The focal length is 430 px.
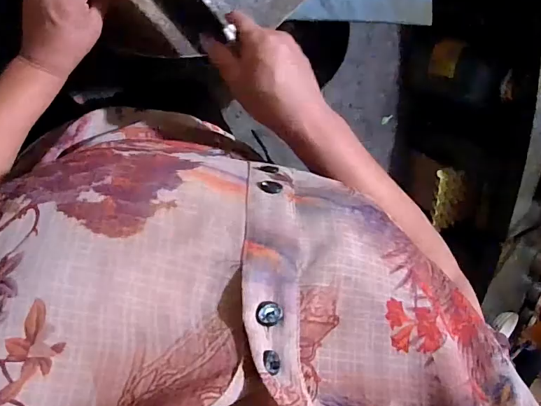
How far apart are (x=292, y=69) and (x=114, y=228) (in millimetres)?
214

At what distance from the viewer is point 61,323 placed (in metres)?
0.147

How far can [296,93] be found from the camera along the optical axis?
1.102ft

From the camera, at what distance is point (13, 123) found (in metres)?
0.303

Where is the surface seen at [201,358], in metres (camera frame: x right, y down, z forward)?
(-0.025, 0.062, 0.162)

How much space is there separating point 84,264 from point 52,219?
0.090 feet

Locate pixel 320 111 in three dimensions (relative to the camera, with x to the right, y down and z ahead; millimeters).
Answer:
(43, -74, 350)

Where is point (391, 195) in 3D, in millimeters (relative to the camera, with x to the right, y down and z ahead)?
(106, -5, 361)

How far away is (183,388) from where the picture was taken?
5.86 inches

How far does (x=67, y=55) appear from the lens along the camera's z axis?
315mm

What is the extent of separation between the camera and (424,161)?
5.402ft

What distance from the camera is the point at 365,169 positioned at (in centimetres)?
35.5

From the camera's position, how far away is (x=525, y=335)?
158.7 cm

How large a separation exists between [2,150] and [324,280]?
0.275m

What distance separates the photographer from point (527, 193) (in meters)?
1.236

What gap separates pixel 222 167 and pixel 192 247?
6.9cm

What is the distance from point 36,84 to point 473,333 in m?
0.379
